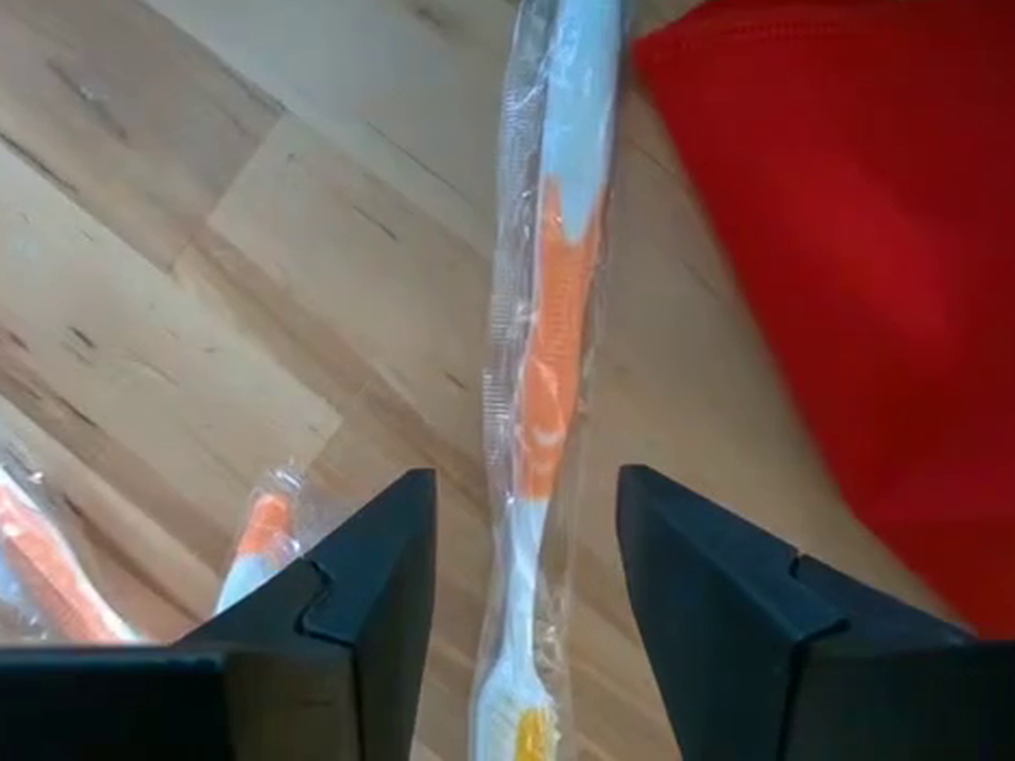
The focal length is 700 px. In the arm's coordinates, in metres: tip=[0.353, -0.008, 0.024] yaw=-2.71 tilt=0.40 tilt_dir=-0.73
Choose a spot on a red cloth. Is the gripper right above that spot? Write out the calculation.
Red cloth: pixel (911, 263)
Going straight down, the gripper lands at: (549, 466)
Error right in the picture ≈ 0.064 m
Error up in the picture ≈ 0.038 m
Picture right, in the arm's axes = (cos(yaw), sin(yaw)) = (cos(-2.71), sin(-2.71)) = (-0.908, -0.418)
Picture up, in the arm's axes = (-sin(yaw), cos(yaw)) = (0.418, -0.908)
Move = error right · picture right + error up · picture up = 0.064 · (-0.908, -0.418) + 0.038 · (0.418, -0.908) = (-0.042, -0.061) m
Target = tip + move = (0.353, -0.008) + (-0.042, -0.061) = (0.311, -0.069) m
Length of the move = √((-0.042)² + (-0.061)²) = 0.074 m
Lined up (within 0.02 m)? 0.074 ≥ 0.02, so no
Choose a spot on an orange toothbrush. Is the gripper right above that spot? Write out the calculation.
Orange toothbrush: pixel (549, 352)
Going straight down, the gripper lands at: (549, 466)
Error right in the picture ≈ 0.001 m
Error up in the picture ≈ 0.023 m
Picture right, in the arm's axes = (cos(yaw), sin(yaw)) = (cos(-2.71), sin(-2.71)) = (-0.908, -0.418)
Picture up, in the arm's axes = (-sin(yaw), cos(yaw)) = (0.418, -0.908)
Move = error right · picture right + error up · picture up = 0.001 · (-0.908, -0.418) + 0.023 · (0.418, -0.908) = (0.009, -0.021) m
Target = tip + move = (0.353, -0.008) + (0.009, -0.021) = (0.362, -0.029) m
Length of the move = √(0.009² + (-0.021)²) = 0.023 m
Lined up (within 0.02 m)? 0.023 ≥ 0.02, so no
